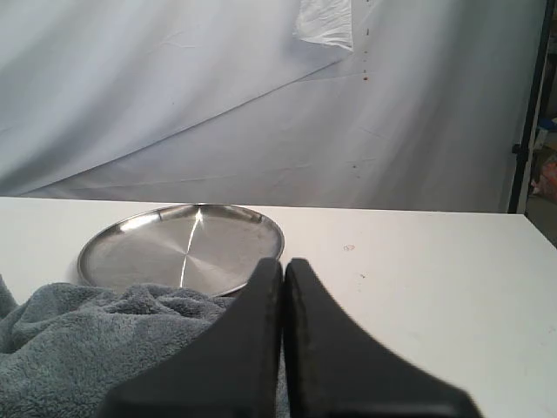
vertical aim offset for the towel at x=79, y=344, gripper frame (cm; count down as positive)	12.6
L/R of the towel at x=79, y=344 w.r.t. gripper	left
the towel at x=79, y=344 z-depth (cm)	29.4
